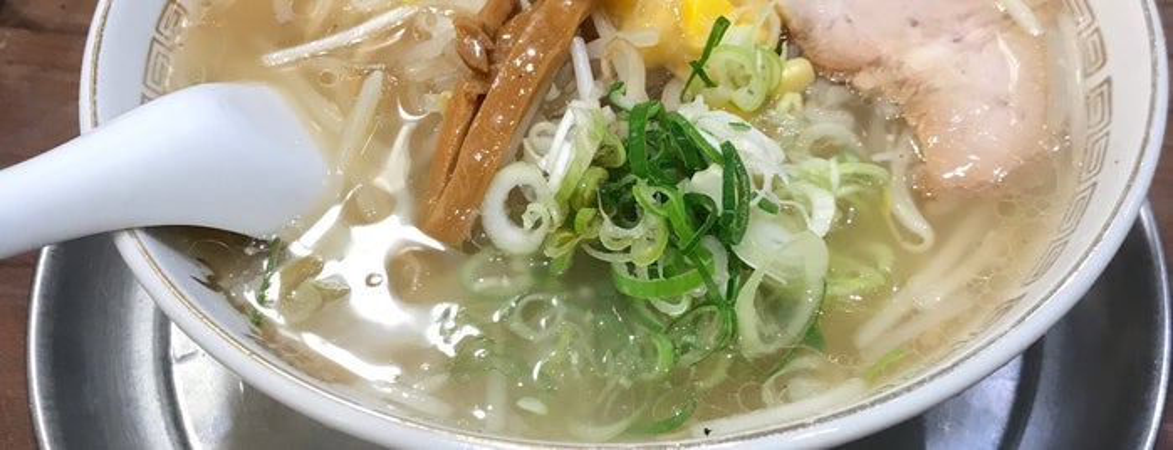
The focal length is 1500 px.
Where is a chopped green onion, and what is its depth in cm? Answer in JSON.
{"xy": [705, 56], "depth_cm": 31.8}
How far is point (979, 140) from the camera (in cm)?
32.2
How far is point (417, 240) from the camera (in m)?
0.318
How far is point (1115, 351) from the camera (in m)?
0.336
